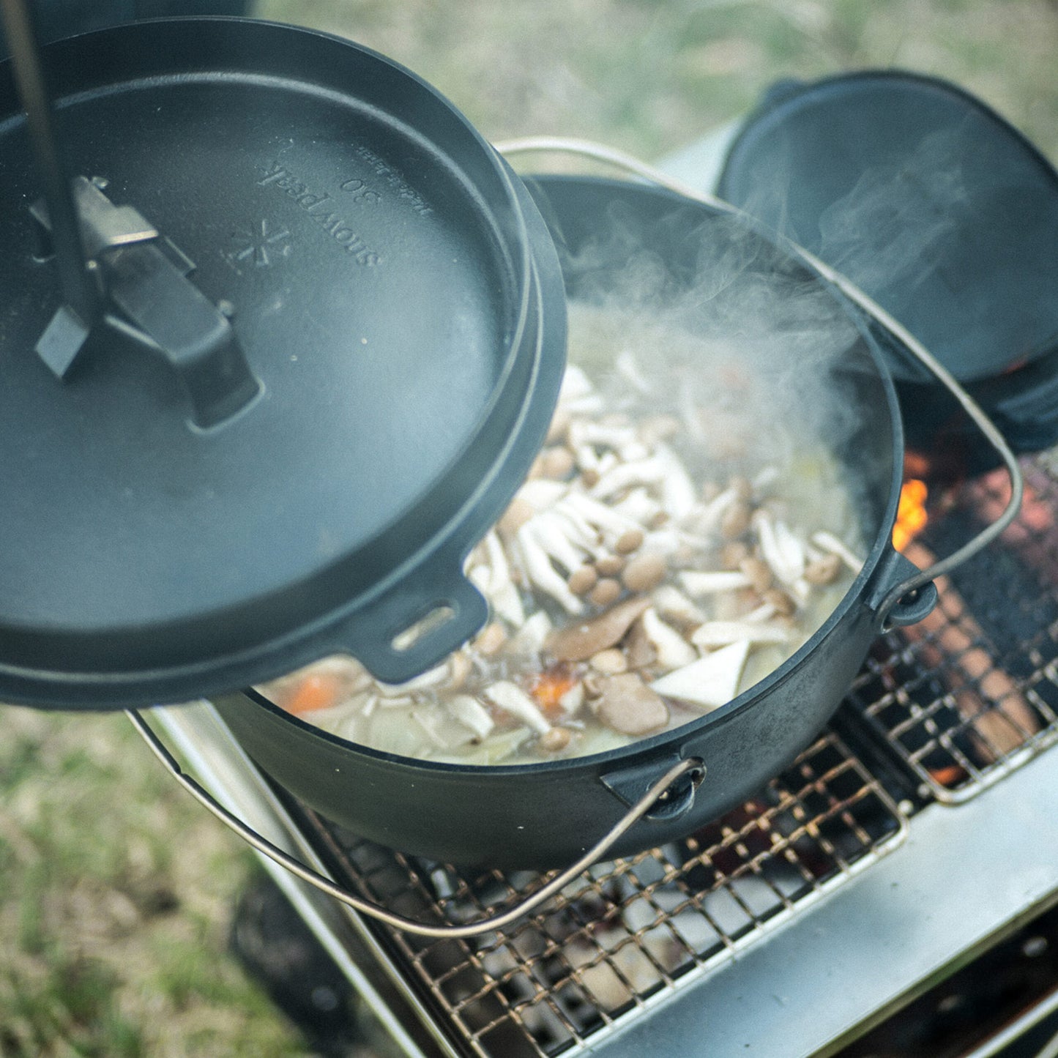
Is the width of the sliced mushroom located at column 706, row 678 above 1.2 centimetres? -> yes
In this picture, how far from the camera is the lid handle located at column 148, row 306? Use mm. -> about 466 millimetres
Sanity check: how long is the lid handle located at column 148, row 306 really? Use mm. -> about 89 millimetres
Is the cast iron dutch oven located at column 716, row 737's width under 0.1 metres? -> no
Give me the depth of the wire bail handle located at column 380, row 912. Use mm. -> about 579 millimetres
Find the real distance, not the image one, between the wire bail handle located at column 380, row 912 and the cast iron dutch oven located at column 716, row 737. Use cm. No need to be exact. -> about 15 centimetres
